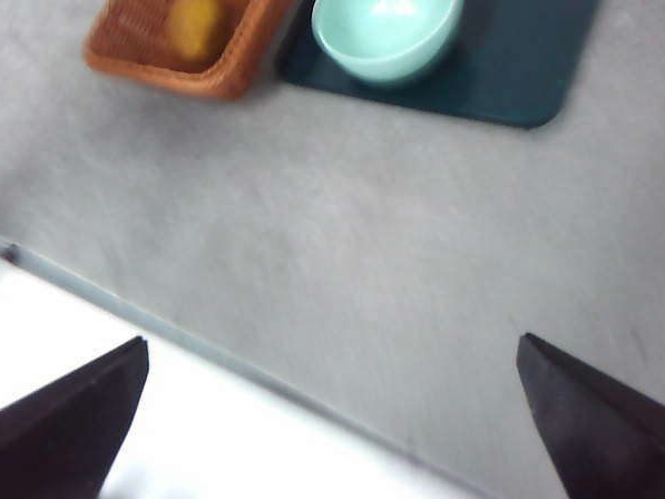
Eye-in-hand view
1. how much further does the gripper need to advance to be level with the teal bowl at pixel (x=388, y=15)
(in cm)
39.6 cm.
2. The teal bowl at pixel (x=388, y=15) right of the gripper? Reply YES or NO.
YES.
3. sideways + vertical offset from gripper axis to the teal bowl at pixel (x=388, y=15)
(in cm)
Right: 5.0 cm, up: 8.9 cm.
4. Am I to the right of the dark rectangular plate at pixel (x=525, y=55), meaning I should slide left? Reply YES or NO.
NO.
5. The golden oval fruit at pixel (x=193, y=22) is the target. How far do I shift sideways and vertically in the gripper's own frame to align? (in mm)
Left: 132 mm, up: 82 mm.
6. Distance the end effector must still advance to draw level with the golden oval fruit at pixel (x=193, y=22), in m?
0.410 m.
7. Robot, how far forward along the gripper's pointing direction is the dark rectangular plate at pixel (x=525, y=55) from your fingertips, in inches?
13.1 in.
